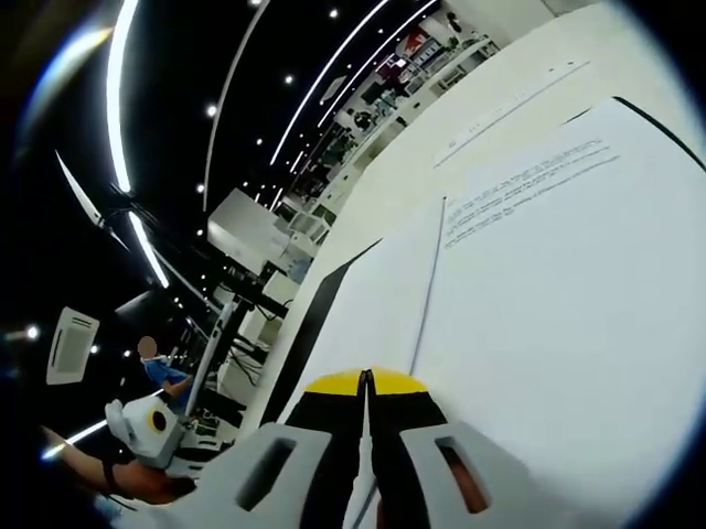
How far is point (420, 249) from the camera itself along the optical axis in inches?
7.32

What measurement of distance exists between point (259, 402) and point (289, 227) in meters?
3.185

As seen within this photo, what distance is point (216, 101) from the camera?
192.6cm

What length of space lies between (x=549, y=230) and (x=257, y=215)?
4.821m

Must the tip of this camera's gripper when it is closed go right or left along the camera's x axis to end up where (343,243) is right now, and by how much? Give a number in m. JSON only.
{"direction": "left", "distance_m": 0.040}

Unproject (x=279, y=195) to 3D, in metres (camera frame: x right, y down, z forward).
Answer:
(-1.924, -1.742, 5.040)

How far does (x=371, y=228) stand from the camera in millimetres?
359

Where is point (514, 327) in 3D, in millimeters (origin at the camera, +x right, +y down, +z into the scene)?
(63, 24, 79)

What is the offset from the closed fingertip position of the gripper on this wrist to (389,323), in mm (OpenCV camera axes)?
(16, -23, 38)

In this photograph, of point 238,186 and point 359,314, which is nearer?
point 359,314

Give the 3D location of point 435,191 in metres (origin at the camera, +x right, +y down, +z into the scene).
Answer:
(0.082, -0.088, 0.241)

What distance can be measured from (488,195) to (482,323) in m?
0.096

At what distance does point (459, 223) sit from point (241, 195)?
16.898ft

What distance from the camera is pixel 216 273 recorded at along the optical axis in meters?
0.532

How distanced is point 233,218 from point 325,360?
467.2 centimetres

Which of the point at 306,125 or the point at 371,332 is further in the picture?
the point at 306,125

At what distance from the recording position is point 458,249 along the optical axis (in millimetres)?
142

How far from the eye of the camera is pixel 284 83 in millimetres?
3081

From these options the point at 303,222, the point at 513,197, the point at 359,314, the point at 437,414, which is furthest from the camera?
the point at 303,222

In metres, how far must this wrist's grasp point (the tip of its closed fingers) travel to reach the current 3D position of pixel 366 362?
0.034

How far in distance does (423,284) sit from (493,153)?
0.148 meters

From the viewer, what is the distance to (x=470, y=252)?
13.0 cm

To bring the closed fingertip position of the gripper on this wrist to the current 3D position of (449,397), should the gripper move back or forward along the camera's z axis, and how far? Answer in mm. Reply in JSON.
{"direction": "back", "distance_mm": 39}

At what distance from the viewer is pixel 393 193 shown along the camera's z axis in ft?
1.221

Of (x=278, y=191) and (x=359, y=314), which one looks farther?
(x=278, y=191)

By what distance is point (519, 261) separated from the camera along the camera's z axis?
0.308 feet

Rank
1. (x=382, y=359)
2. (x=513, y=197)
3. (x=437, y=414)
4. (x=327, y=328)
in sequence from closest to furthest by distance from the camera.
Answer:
(x=437, y=414)
(x=513, y=197)
(x=382, y=359)
(x=327, y=328)
